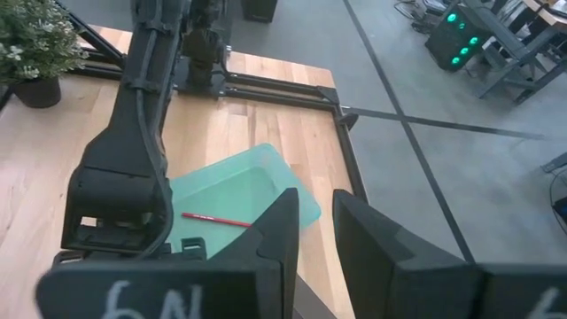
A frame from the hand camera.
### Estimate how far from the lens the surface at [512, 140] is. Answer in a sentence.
The surface at [512, 140] sits about 2.712 m away.

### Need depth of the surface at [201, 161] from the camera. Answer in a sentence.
The depth is 0.605 m.

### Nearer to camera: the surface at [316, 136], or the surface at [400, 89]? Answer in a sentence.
The surface at [316, 136] is the nearer one.

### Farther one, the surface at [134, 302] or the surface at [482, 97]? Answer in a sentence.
That would be the surface at [482, 97].

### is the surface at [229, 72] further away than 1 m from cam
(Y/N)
N

